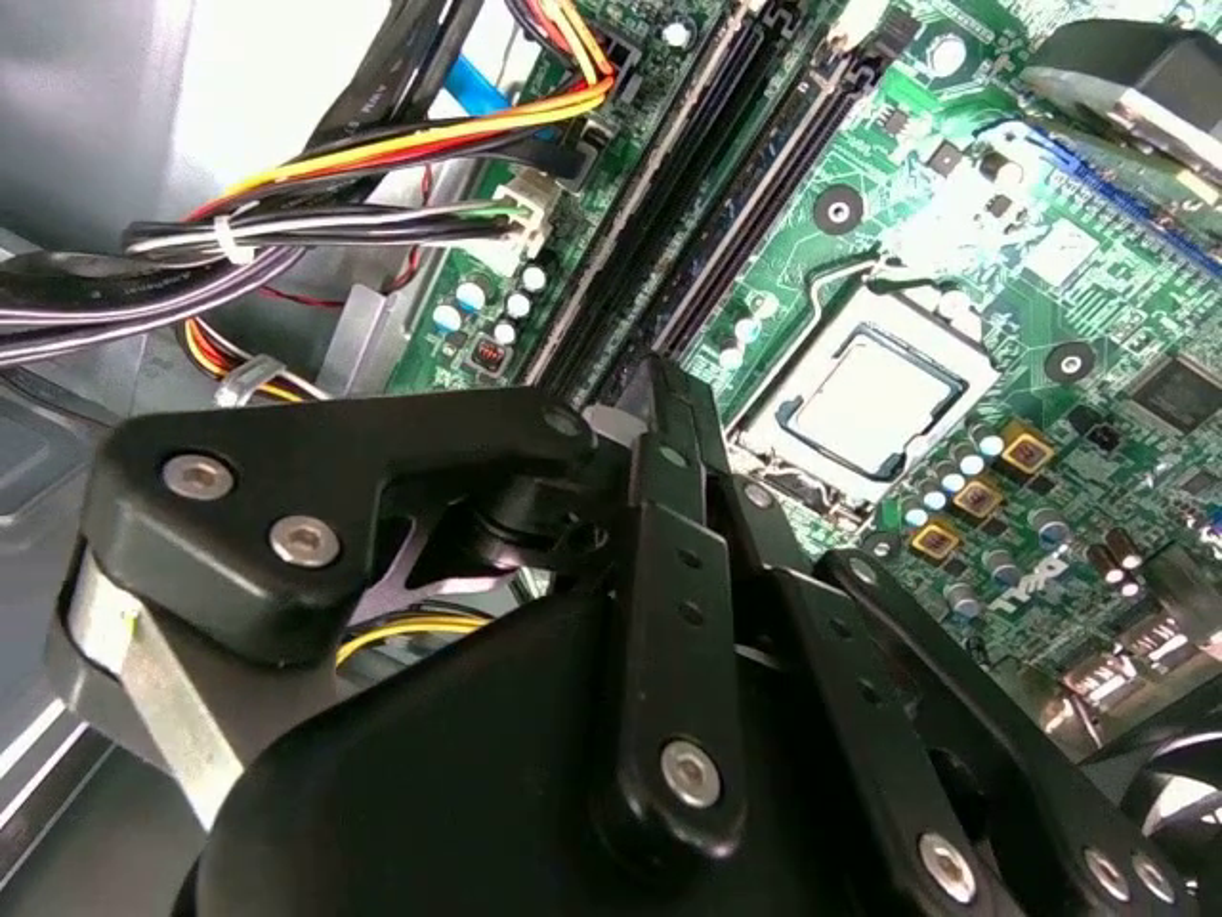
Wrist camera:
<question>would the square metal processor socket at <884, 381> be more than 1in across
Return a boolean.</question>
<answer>true</answer>
